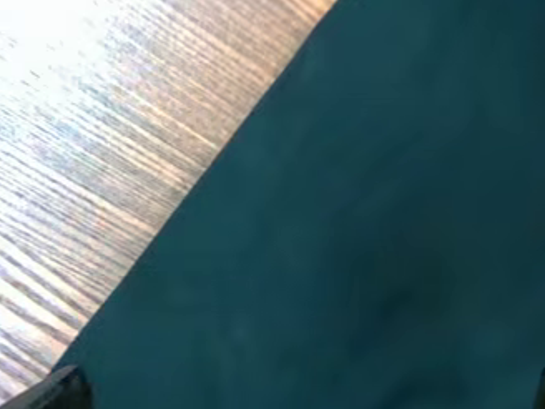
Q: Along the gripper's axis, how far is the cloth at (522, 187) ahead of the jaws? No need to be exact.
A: 12 cm
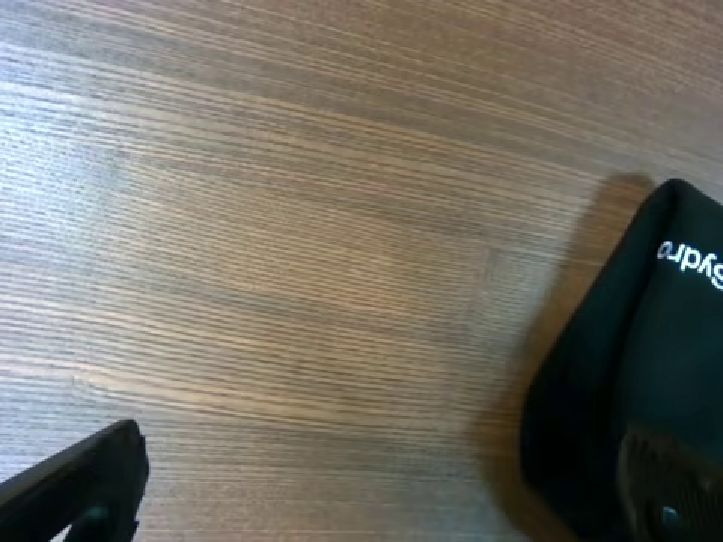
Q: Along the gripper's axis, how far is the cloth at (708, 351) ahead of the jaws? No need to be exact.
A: 12 cm
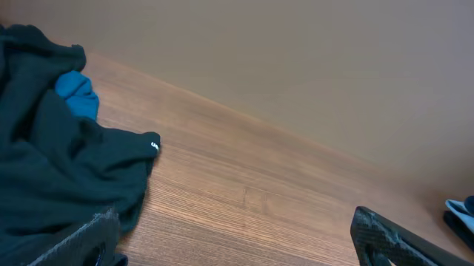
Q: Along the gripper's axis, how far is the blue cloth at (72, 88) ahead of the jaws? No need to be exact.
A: 31 cm
